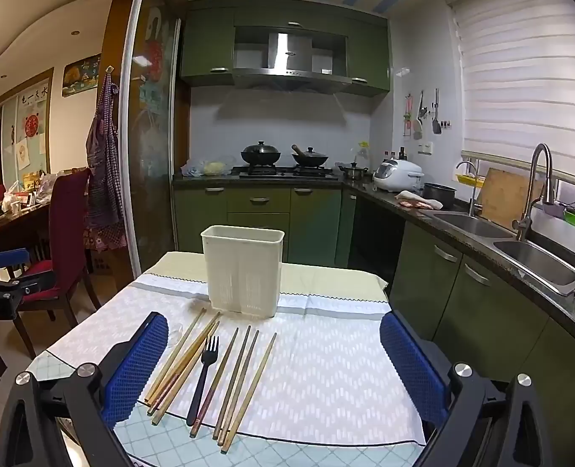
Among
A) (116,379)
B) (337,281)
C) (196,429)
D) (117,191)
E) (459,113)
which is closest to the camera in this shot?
(116,379)

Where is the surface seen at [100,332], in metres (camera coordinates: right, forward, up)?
(-0.352, 0.372, -0.186)

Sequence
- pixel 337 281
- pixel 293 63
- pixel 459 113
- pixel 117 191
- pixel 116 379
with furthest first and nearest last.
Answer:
pixel 293 63, pixel 459 113, pixel 117 191, pixel 337 281, pixel 116 379

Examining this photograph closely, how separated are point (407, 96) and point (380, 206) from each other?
1.198 metres

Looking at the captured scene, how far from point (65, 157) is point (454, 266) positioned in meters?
3.438

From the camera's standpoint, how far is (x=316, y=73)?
1.722 meters

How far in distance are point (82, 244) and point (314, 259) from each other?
1.730m

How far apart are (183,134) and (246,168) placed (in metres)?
0.637

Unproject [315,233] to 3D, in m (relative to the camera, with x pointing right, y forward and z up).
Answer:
(0.223, 2.062, 0.004)

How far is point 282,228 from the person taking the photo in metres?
2.014

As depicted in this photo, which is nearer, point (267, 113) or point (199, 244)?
point (199, 244)

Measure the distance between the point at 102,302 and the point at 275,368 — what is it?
5.988 ft

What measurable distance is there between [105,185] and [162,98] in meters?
0.749

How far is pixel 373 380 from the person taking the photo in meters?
0.334

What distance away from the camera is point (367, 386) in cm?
32.2

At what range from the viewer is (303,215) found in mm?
1998

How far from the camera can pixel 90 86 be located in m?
1.805

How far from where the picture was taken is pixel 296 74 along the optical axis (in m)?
1.721

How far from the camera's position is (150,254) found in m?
1.406

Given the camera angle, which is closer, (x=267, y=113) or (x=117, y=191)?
(x=117, y=191)

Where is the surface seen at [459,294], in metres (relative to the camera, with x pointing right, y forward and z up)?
(0.601, 0.743, -0.202)

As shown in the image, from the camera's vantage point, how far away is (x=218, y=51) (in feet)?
5.378
